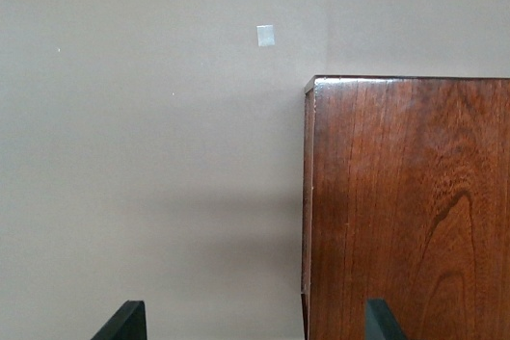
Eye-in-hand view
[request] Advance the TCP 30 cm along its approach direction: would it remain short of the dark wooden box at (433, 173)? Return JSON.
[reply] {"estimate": false}
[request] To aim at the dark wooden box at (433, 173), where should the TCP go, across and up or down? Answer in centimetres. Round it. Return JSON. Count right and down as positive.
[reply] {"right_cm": 17, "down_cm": -4}
